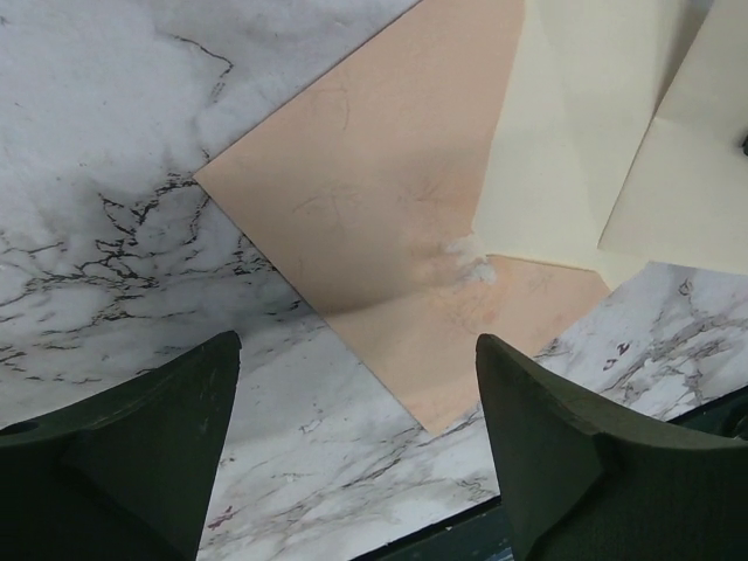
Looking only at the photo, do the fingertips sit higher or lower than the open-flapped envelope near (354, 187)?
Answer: Lower.
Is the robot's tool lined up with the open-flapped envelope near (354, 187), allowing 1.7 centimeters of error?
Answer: Nope.
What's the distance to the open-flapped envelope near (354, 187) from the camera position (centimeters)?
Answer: 14.4
